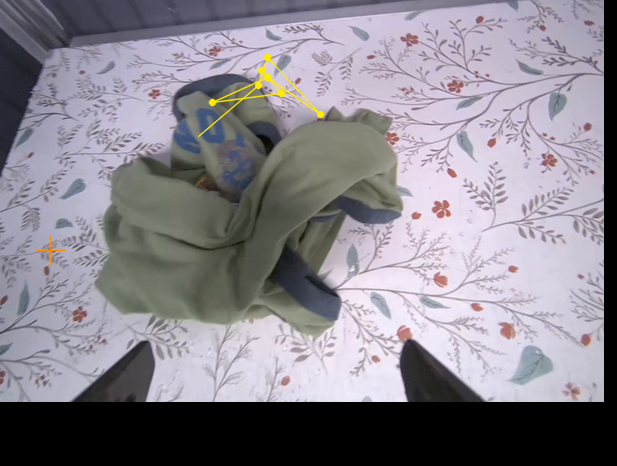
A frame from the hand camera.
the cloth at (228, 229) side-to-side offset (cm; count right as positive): -3.4
